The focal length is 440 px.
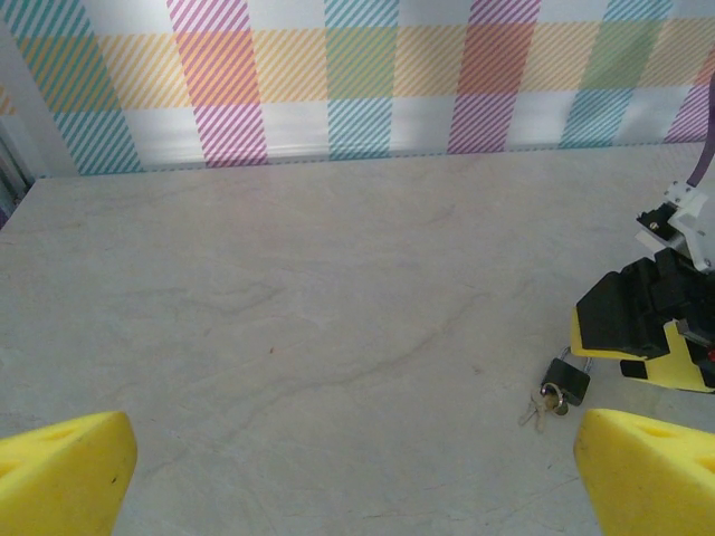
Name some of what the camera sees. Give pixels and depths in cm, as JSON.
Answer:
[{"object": "lock", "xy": [566, 381], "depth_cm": 35.3}]

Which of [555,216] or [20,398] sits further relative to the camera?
[555,216]

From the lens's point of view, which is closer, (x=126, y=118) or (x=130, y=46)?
(x=130, y=46)

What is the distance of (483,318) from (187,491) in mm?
286

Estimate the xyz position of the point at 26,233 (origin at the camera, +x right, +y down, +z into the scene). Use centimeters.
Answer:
(-37.4, -4.1, 50.0)

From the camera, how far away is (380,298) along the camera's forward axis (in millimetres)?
433

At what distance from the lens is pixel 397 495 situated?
303mm

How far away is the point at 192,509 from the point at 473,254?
0.354m

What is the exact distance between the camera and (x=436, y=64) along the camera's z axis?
562mm

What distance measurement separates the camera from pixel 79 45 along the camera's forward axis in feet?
1.639

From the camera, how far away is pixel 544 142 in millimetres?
658

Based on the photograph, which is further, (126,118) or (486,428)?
(126,118)

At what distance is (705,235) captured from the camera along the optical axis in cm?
29.0

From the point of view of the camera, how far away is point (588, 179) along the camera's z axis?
1.936 ft

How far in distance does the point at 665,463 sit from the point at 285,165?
1.902 ft

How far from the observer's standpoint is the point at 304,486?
1.008 feet

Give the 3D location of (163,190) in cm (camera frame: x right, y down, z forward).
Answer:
(-24.2, -10.2, 56.3)

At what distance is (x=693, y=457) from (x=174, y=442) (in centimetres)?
33.6
